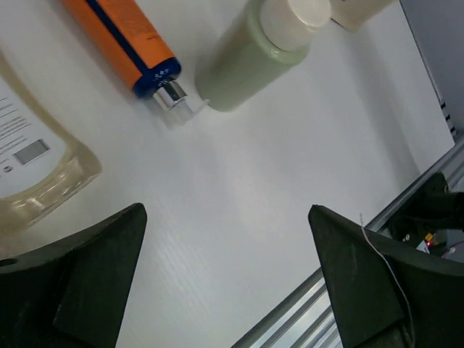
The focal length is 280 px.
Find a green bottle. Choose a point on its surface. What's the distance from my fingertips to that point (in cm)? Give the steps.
Where the fingertips would meet: pixel (229, 213), depth ≈ 14.9 cm
Green bottle: pixel (266, 41), depth ≈ 22.8 cm
Forward = object depth - fingertip depth = 22.8 - 14.9 = 7.9 cm
Right of the fingertips ≈ 2.9 cm
Down from the fingertips ≈ -12.9 cm
Total distance = sqrt(forward^2 + right^2 + down^2) = sqrt(7.9^2 + 2.9^2 + (-12.9)^2) = 15.4 cm
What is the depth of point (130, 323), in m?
0.265
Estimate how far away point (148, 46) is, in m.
0.253
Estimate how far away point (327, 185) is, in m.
0.408
